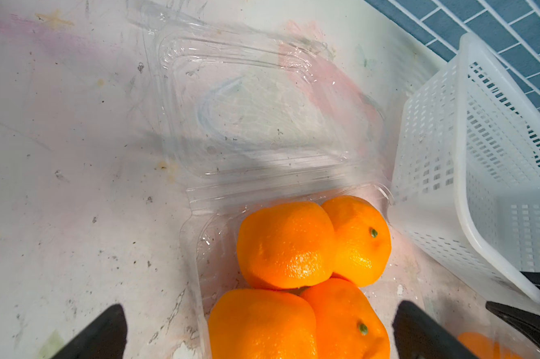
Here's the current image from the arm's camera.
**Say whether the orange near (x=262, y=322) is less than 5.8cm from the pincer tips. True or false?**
False.

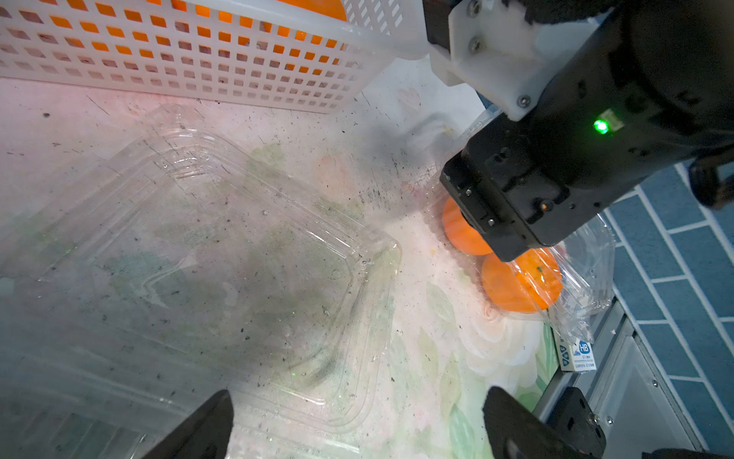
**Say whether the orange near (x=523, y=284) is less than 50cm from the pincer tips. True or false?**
True.

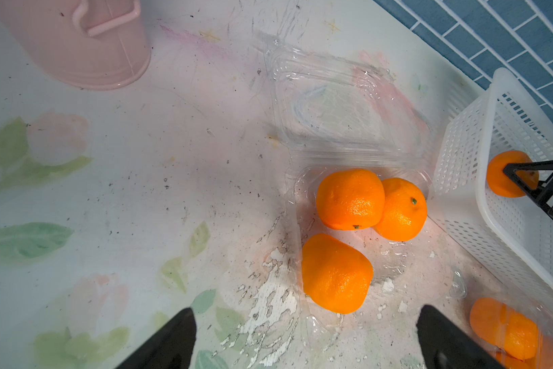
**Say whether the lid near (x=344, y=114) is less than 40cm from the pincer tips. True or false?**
True.

